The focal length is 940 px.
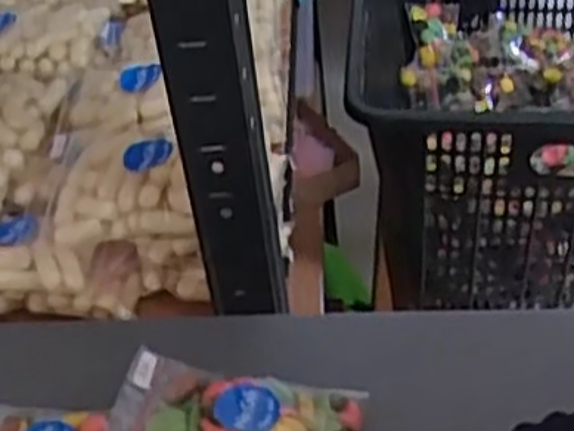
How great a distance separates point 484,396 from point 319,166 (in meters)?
0.731

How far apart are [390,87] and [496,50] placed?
161 mm

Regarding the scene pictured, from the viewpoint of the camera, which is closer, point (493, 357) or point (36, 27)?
point (493, 357)

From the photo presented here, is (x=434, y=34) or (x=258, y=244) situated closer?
(x=258, y=244)

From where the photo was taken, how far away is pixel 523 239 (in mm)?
930

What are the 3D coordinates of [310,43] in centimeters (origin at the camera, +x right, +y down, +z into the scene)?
(3.6, -26.2, 141.5)

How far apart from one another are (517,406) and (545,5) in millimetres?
953

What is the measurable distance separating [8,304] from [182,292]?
102 millimetres

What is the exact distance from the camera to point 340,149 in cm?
124.1

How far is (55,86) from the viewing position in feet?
2.131

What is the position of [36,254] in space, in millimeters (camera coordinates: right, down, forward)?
(-144, 22, 548)

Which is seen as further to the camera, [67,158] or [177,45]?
[67,158]

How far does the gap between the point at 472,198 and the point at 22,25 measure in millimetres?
446

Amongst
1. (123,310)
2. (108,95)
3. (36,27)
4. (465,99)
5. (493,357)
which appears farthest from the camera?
(465,99)

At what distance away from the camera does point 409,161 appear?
1009 mm

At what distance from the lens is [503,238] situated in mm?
937

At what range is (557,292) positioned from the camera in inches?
38.84

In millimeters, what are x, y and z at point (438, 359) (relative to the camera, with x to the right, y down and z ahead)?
(80, 75, 497)

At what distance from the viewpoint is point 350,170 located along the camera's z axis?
4.032 ft

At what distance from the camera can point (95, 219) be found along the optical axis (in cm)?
53.5

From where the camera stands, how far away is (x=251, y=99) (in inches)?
18.43

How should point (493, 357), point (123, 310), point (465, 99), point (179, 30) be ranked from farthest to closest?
point (465, 99) → point (123, 310) → point (493, 357) → point (179, 30)

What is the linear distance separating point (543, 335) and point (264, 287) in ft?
0.503
